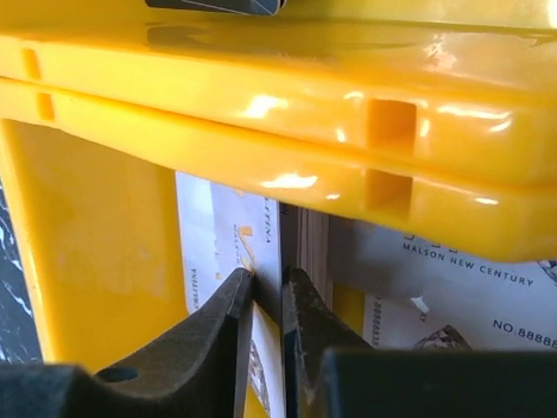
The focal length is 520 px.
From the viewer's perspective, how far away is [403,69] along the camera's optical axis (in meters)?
0.077

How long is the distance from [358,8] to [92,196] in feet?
0.317

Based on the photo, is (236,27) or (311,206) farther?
(236,27)

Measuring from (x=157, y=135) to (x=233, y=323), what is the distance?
0.040 m

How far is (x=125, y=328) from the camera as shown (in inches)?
7.14

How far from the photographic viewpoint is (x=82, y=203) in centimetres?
15.8

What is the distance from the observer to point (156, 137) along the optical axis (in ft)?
0.324

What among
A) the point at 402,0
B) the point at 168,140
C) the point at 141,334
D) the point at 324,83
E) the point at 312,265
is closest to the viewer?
the point at 324,83

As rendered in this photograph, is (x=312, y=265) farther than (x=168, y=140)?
Yes

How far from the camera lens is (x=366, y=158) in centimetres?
7.2

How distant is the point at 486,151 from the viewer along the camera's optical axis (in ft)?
0.201

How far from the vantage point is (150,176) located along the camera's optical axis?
0.565ft

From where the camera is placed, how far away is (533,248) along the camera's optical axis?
64 mm

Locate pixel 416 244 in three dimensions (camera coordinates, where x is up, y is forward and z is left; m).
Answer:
(-0.011, 0.155, -0.042)

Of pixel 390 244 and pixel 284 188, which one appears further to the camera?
pixel 390 244

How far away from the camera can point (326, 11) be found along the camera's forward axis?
152 mm

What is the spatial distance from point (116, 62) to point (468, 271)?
10.9cm

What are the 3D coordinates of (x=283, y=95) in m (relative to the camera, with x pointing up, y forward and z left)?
(0.017, 0.077, -0.001)

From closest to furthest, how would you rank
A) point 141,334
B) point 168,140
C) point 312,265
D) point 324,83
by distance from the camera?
1. point 324,83
2. point 168,140
3. point 312,265
4. point 141,334

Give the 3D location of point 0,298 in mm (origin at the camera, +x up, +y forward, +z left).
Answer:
(-73, 421, 226)

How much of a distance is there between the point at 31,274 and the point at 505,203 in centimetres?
14.3

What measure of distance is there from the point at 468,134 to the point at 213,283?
0.126 m

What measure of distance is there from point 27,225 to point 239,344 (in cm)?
7.8
